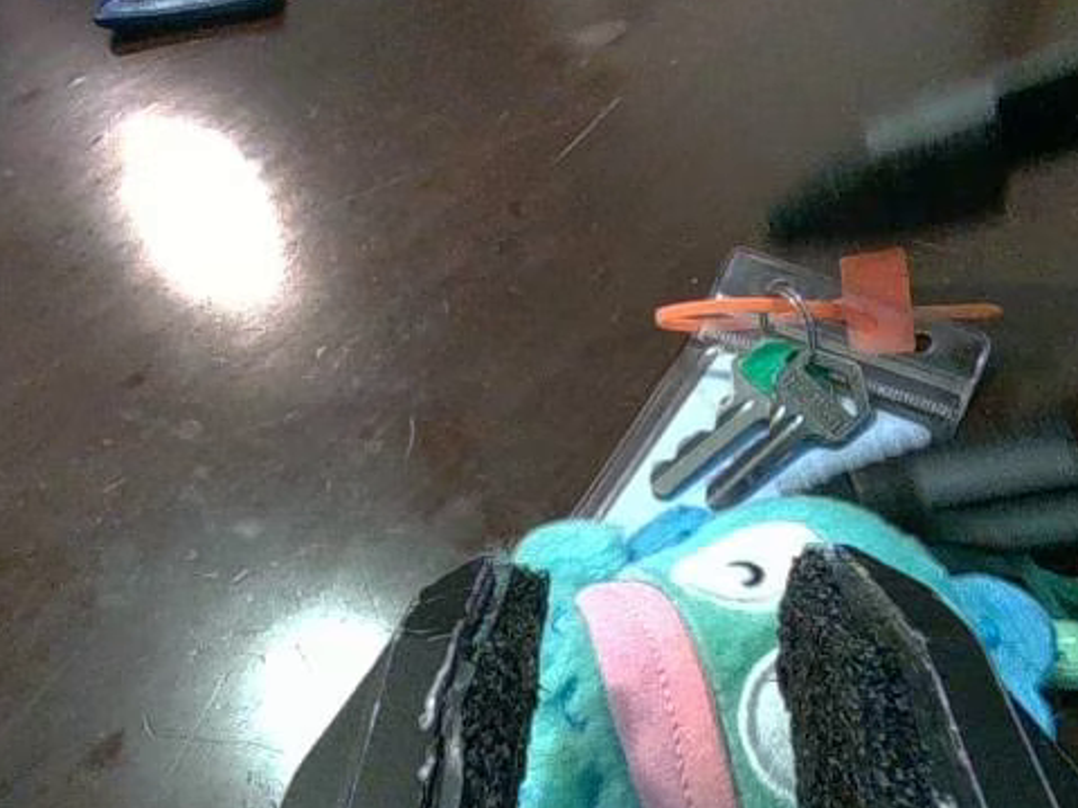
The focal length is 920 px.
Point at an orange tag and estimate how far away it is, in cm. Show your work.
Position in the image: (876, 300)
Edge pixels: (845, 306), (910, 299)
Apparent span = sqrt((910 - 845)^2 + (306 - 299)^2) = 65 px
Real span: about 1.4 cm
Depth = focal length * real span / apparent span = 920 * 1.4 / 65 = 19.8 cm
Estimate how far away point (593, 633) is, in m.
0.128
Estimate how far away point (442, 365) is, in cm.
22.3
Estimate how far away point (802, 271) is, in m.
0.216
